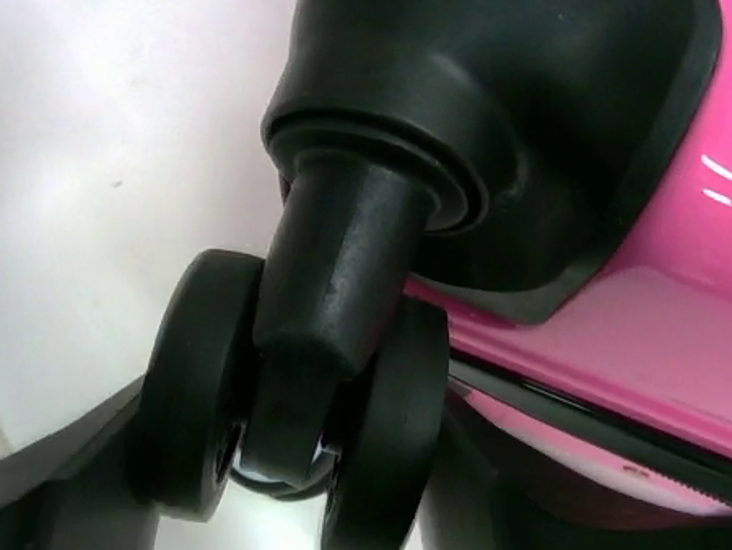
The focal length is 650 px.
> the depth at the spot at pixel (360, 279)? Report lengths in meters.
0.095
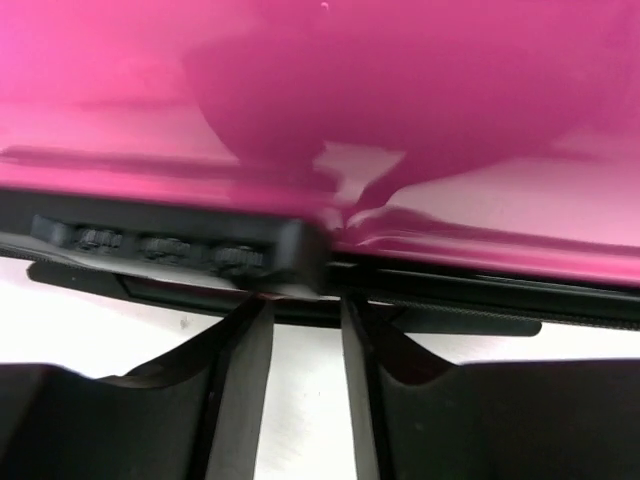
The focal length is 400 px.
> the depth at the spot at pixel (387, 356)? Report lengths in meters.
0.081
